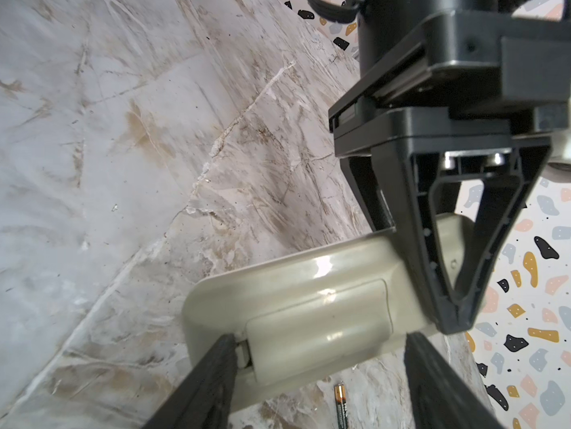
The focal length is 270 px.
What two moves in the plane normal to the approach direction would put the TCP in line with the remote control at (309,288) in millimetres? Positive means right and down. (-4, -11)
How far must you still advance to be level with the remote control in millimetres? 15
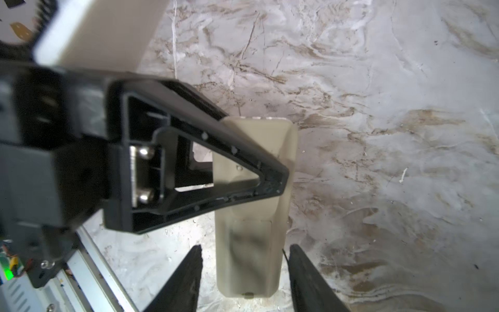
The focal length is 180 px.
How far must you still advance to be level with the remote control at (251,243) in millimetres? 15
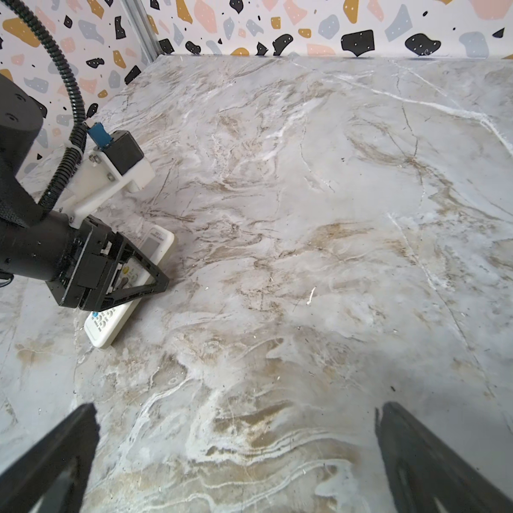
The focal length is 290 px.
How far must you still advance to be level with the white printed bracket at (119,178) in millimetres? 202
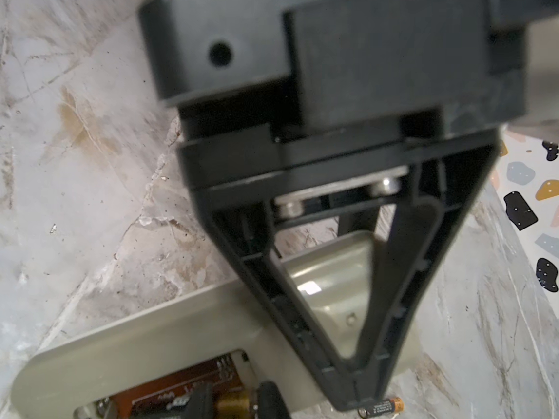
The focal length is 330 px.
How far must you still advance to be level with the remote control at (155,344) in millimetres? 10
